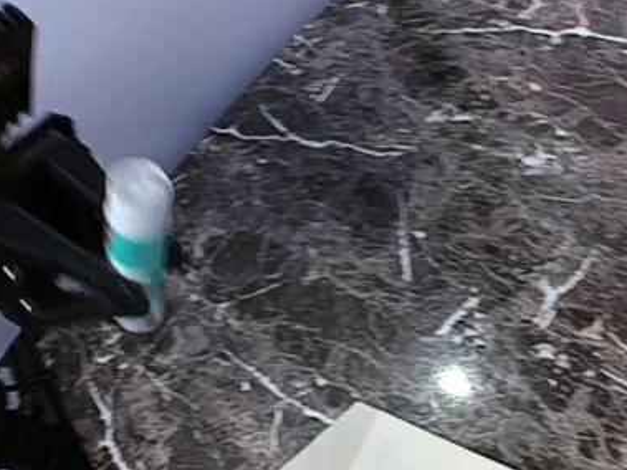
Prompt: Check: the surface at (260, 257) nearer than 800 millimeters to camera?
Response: Yes.

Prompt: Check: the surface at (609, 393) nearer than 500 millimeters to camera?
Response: Yes.

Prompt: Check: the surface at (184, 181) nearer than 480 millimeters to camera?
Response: No.

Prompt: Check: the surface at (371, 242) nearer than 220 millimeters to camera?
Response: No.

